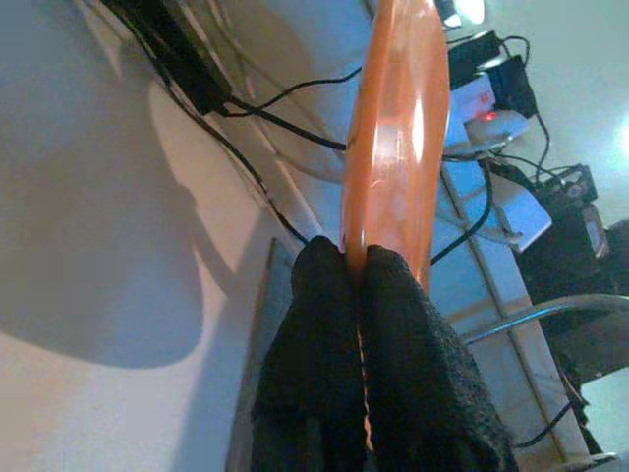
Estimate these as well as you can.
<question>Find the depth of pixel (240, 70). Use centimeters. Return JSON.</question>
<answer>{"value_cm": 42.0}</answer>
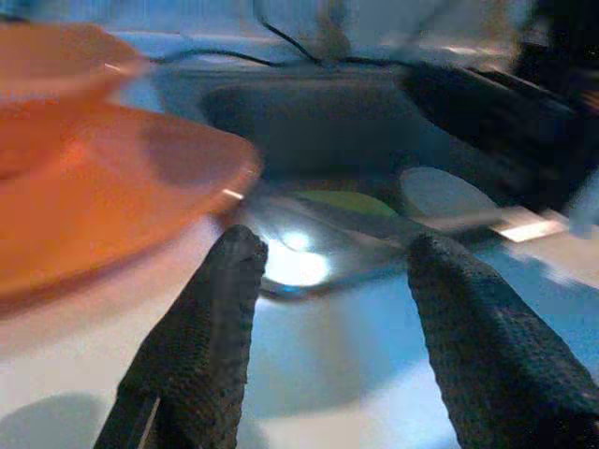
<question>Find the depth of pixel (343, 419). Use centimeters. Return JSON.</question>
<answer>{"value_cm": 12.3}</answer>
